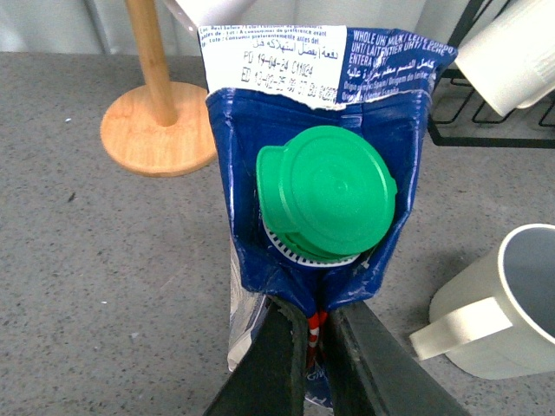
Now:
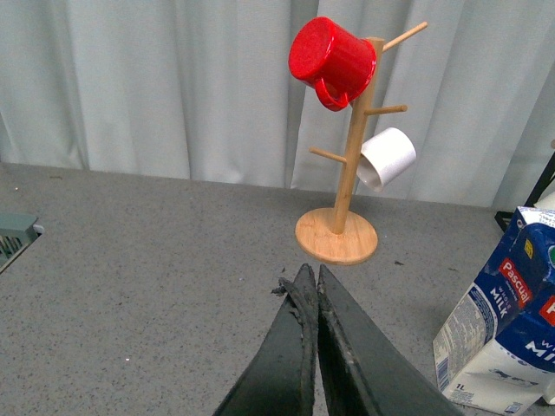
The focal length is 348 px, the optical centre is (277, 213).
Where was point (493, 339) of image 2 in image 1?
hidden
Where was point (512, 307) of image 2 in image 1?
hidden
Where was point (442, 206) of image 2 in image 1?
hidden
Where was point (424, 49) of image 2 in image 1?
out of view
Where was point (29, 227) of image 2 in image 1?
out of view
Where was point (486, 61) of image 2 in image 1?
out of view
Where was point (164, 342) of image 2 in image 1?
out of view
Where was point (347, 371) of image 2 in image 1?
on the gripper
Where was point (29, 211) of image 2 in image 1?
out of view
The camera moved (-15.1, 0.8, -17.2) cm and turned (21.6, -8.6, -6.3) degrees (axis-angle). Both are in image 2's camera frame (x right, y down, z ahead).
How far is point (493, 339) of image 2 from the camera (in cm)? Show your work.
Same point in image 1: hidden, so can't triangulate
Depth by eye ≈ 28.9 cm
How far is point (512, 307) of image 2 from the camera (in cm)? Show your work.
Same point in image 1: hidden, so can't triangulate
Depth by eye ≈ 27.9 cm
